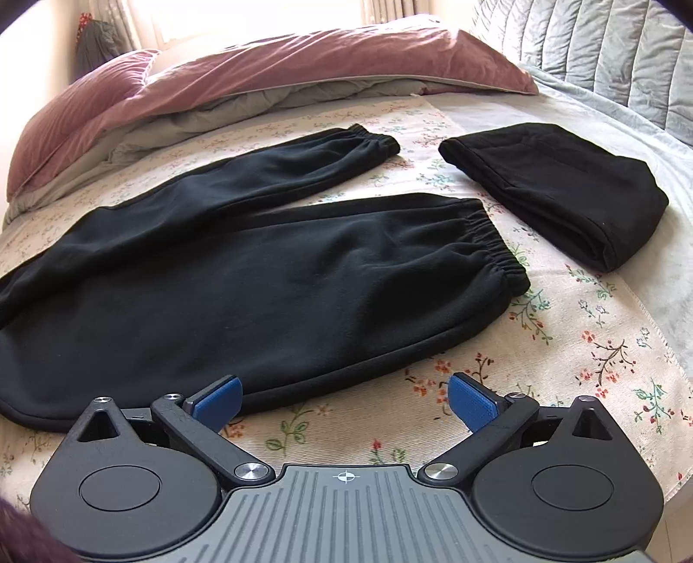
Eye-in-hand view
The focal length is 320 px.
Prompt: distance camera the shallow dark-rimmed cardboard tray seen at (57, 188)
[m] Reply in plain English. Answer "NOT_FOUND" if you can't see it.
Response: NOT_FOUND

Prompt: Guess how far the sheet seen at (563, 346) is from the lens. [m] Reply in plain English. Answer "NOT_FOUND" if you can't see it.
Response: The sheet seen at (563, 346) has a depth from the camera of 0.185 meters.

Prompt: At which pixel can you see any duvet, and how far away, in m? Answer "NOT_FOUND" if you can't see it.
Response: (303, 65), 0.593 meters

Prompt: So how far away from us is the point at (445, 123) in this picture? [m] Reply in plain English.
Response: The camera sees the point at (445, 123) at a depth of 0.489 meters.

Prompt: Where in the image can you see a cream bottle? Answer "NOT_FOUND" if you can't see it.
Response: NOT_FOUND

